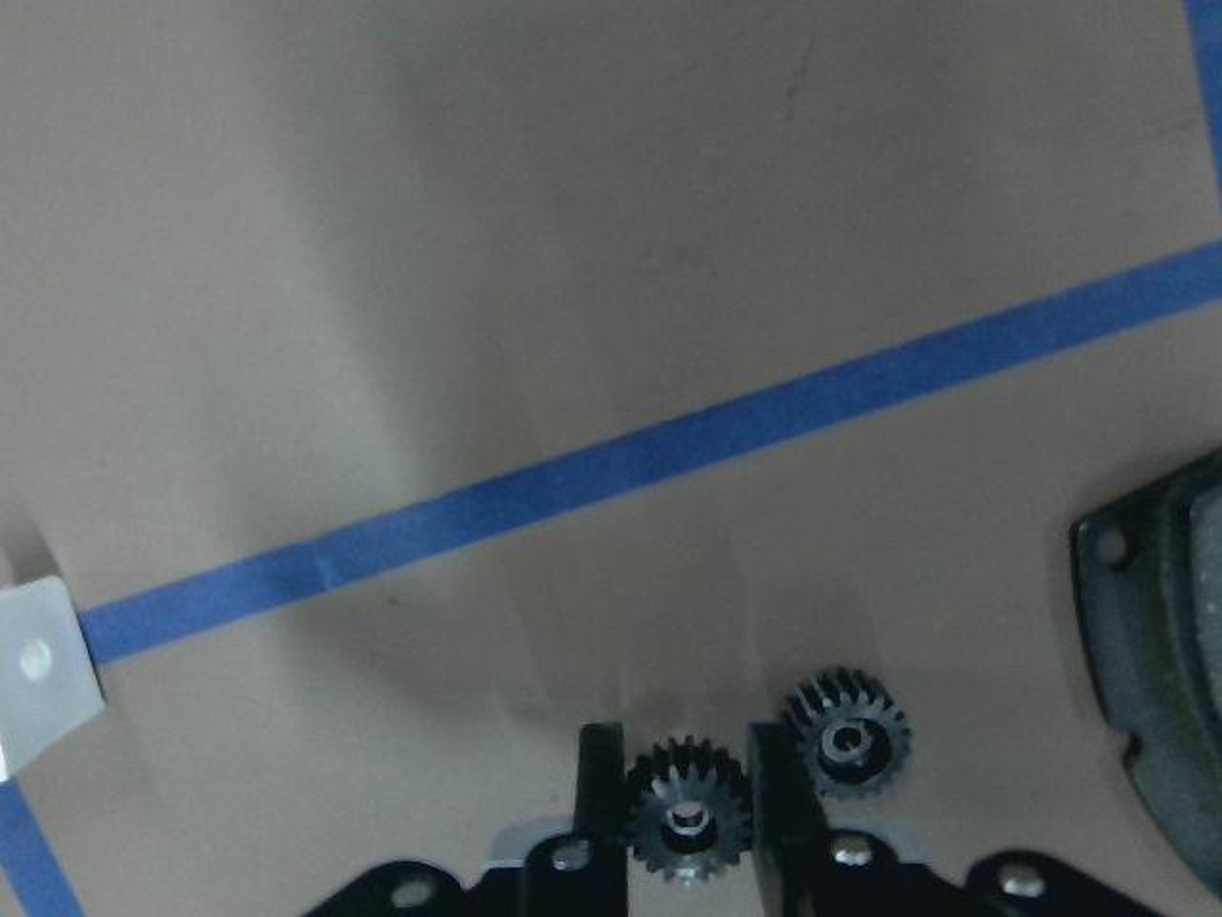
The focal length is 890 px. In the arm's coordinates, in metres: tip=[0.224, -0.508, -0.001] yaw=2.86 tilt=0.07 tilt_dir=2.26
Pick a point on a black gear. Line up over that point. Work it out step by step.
Black gear: pixel (850, 730)
Spot straight below the gripper: (684, 779)
Offset right in the picture ≈ 0.031 m
Offset up in the picture ≈ 0.008 m
Picture right, in the arm's axes = (cos(yaw), sin(yaw)) = (cos(2.86), sin(2.86)) = (-0.961, 0.278)
Picture up, in the arm's axes = (-sin(yaw), cos(yaw)) = (-0.278, -0.961)
Move = offset right × picture right + offset up × picture up = 0.031 × (-0.961, 0.278) + 0.008 × (-0.278, -0.961) = (-0.032, 0.001) m
New position = tip + move = (0.224, -0.508) + (-0.032, 0.001) = (0.192, -0.507) m
Distance to move = √((-0.032)² + 0.001²) = 0.032 m
Lined up before the move (within 0.02 m)? 0.032 ≥ 0.02, so no
